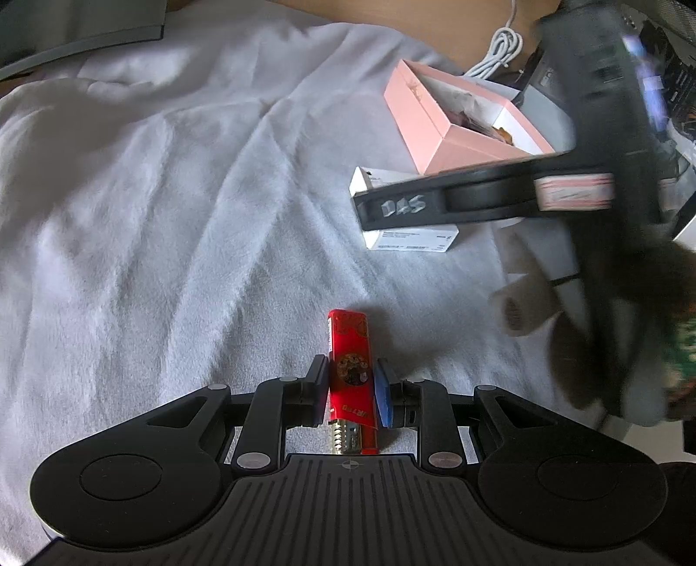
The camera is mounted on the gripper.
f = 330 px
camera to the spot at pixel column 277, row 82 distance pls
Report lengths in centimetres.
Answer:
About 34.1 centimetres from the camera.
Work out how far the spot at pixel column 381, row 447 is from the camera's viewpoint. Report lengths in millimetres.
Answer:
153 millimetres from the camera.
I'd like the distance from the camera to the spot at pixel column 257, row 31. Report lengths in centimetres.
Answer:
28.6 centimetres.
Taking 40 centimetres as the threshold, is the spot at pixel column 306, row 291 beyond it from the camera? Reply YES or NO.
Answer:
NO
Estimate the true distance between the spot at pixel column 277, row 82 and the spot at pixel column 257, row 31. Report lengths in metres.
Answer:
Just about 0.075 metres.
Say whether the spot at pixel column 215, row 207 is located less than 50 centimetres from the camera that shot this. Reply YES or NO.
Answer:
YES
